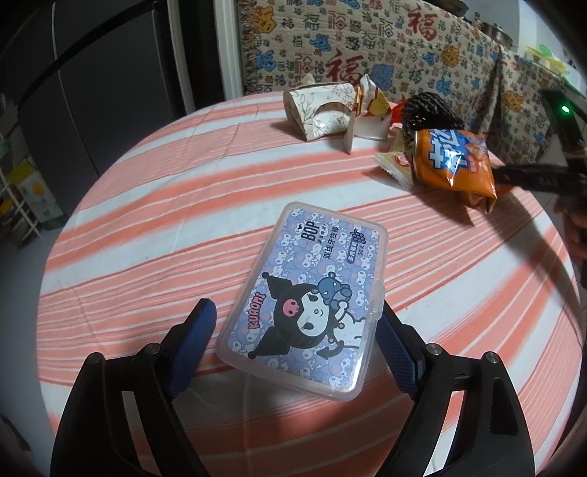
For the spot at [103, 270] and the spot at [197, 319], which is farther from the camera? The spot at [103, 270].
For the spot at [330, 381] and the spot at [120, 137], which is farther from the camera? The spot at [120, 137].
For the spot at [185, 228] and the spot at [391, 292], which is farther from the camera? The spot at [185, 228].
